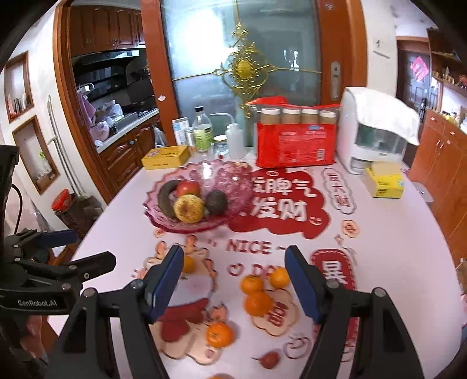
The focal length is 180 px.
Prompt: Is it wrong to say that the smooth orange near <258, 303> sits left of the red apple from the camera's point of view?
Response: Yes.

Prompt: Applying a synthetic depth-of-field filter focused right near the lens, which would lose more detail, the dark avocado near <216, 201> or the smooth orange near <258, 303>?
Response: The dark avocado.

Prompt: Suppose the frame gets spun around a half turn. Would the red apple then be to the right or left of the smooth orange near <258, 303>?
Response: Right.

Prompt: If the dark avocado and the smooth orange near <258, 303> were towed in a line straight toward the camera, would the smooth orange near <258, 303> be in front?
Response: Yes.

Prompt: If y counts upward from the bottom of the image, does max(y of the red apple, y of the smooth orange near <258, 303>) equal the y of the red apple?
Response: Yes.

